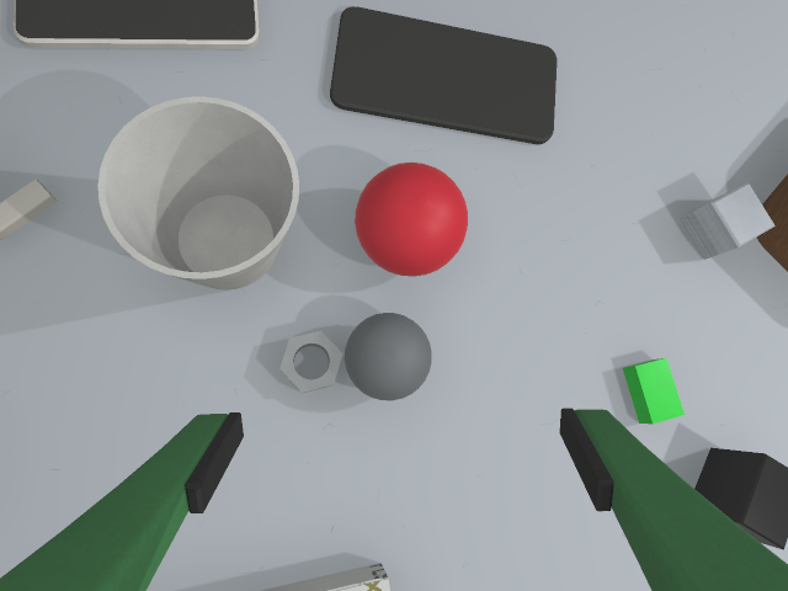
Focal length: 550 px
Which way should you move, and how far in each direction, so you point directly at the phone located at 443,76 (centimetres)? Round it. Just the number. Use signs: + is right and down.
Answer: [+2, -8]
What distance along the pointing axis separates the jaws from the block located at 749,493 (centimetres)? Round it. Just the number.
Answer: 19
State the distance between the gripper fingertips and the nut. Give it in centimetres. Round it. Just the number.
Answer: 23
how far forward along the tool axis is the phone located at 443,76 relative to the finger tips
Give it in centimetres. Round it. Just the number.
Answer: 32
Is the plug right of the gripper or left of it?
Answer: left
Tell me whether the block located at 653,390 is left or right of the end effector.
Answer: right
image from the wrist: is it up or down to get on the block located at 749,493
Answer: down
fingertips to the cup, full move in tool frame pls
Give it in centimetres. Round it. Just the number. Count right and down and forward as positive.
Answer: [-12, -1, +24]
